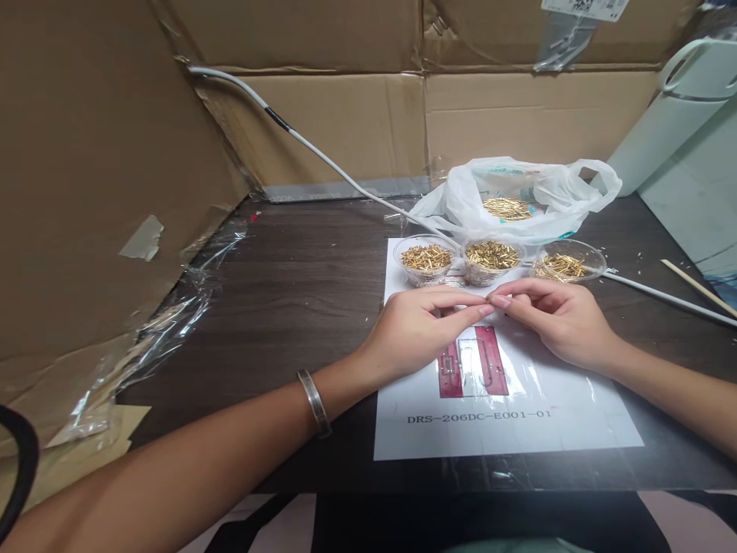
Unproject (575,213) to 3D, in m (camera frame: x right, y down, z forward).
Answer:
(0.236, -0.097, 0.228)

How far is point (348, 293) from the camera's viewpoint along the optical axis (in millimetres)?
291

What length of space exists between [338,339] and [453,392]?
0.13m

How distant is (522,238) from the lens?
23.0 centimetres

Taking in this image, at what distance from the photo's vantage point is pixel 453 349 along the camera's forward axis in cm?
22.2

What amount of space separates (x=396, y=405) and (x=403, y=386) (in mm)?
19

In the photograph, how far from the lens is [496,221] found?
244 millimetres

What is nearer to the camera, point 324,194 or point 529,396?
point 529,396

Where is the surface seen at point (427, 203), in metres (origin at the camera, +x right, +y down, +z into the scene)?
(0.081, -0.133, 0.319)

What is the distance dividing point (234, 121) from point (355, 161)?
142 millimetres

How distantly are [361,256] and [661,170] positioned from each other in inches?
18.81

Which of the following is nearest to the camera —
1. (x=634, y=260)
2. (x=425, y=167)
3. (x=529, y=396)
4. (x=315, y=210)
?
(x=529, y=396)

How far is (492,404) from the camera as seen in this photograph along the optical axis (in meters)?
0.19

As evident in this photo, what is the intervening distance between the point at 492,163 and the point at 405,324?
0.31m

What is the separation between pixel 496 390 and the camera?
192 millimetres

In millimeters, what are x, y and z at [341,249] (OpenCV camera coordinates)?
(-31, -49, 341)

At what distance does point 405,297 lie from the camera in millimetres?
192

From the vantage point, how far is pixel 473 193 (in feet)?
0.87

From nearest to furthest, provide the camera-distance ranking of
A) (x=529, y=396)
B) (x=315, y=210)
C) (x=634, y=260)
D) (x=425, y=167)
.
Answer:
1. (x=529, y=396)
2. (x=634, y=260)
3. (x=425, y=167)
4. (x=315, y=210)

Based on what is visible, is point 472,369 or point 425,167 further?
point 425,167

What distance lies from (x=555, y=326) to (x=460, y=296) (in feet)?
0.25

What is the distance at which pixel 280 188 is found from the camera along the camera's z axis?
40.3cm
